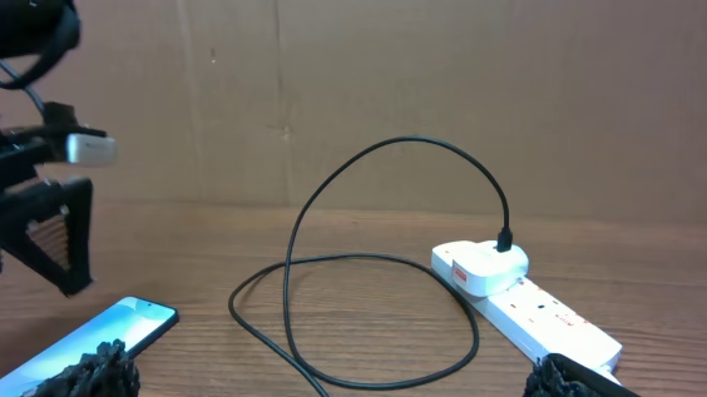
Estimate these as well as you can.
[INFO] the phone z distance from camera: 39.1 cm
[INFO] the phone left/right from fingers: 19.8 cm to the left
